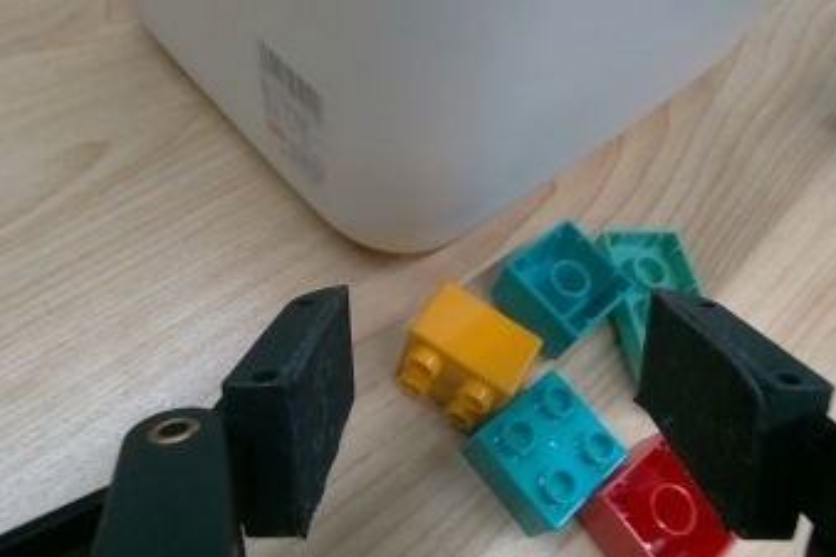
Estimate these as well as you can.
Question: Which object has less sideways clearance from the picture's right border, the orange brick at pixel 473,347 or the red brick at pixel 656,513?
Answer: The red brick.

Question: If someone looked at this image through the back of the sheet, on which side of the orange brick at pixel 473,347 would they see the red brick at pixel 656,513, right or left?
Answer: Left.

